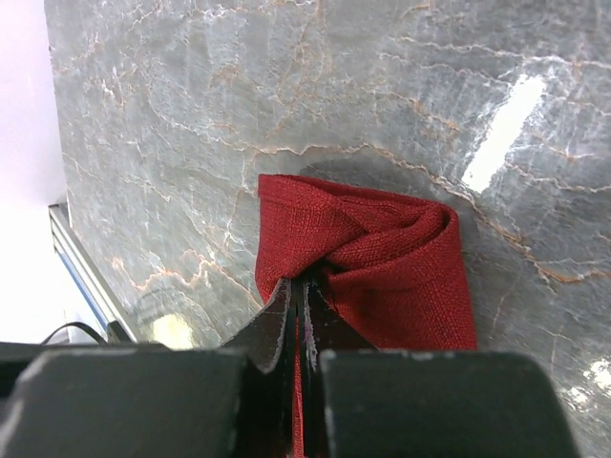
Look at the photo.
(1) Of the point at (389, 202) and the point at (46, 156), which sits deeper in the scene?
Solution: point at (46, 156)
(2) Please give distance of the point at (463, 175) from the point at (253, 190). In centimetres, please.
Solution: 10.5
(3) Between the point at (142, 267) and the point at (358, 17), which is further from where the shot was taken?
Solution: point at (142, 267)
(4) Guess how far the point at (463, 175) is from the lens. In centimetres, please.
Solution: 11.4
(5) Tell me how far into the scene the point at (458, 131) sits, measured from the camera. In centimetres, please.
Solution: 11.1
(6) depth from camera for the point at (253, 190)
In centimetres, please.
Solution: 18.8
